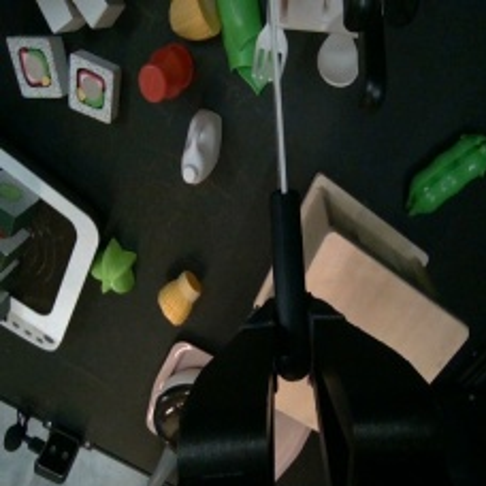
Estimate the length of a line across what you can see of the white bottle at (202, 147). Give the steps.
Actual size: about 6.2 cm
Opposite edges: (193, 184), (211, 112)
Apparent size = sqrt((211 - 193)^2 + (184 - 112)^2) = 74 px
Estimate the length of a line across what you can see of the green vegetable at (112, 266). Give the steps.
Actual size: about 3.8 cm
Opposite edges: (95, 265), (131, 268)
Apparent size = sqrt((131 - 95)^2 + (268 - 265)^2) = 36 px
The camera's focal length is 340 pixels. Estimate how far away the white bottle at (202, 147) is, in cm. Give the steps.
Distance from the camera = focal length * actual size / apparent size = 340 * 6.2 / 74 = 28.5 cm
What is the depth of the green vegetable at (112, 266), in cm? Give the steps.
Distance from the camera = focal length * actual size / apparent size = 340 * 3.8 / 36 = 35.9 cm
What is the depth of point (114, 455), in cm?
54.3
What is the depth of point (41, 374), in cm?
47.2
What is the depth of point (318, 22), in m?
0.207
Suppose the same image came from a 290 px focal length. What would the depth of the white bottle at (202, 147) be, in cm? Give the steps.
Distance from the camera = focal length * actual size / apparent size = 290 * 6.2 / 74 = 24.3 cm
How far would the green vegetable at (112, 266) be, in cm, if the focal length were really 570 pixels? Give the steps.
Distance from the camera = focal length * actual size / apparent size = 570 * 3.8 / 36 = 60.2 cm
